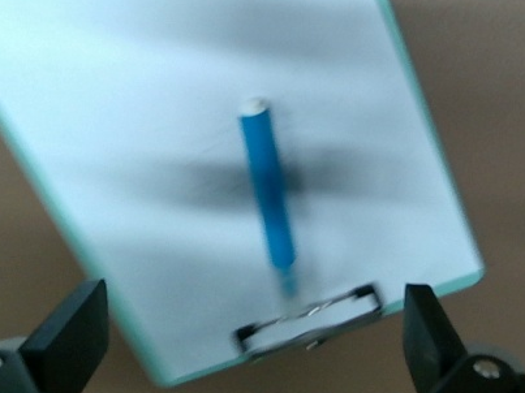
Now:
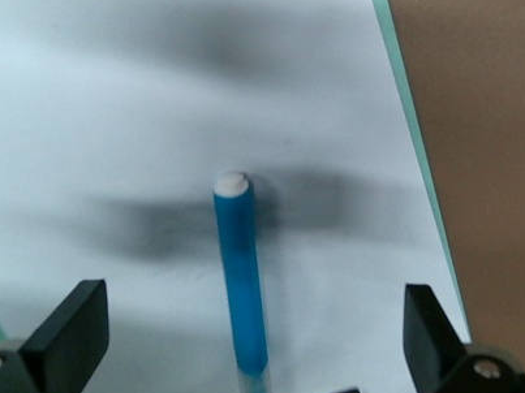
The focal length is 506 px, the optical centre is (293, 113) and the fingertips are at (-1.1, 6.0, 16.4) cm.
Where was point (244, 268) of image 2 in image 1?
[272, 190]
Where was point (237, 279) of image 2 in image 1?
[267, 201]
